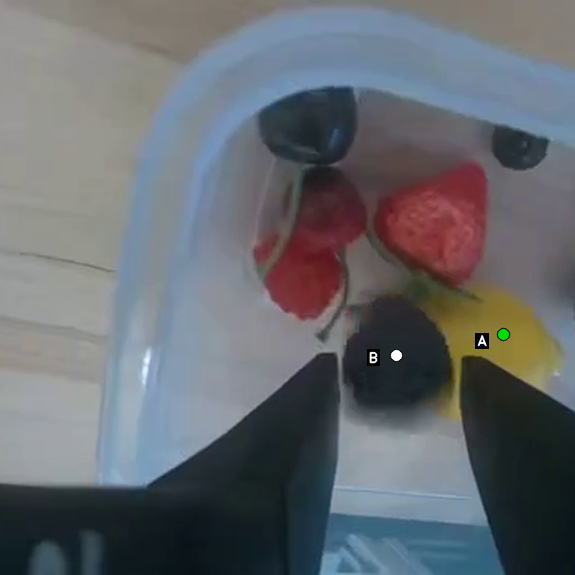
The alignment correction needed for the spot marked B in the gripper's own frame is 3 mm left and 7 mm up.
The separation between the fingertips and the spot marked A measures 59 mm.
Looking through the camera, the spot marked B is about 104 mm away.
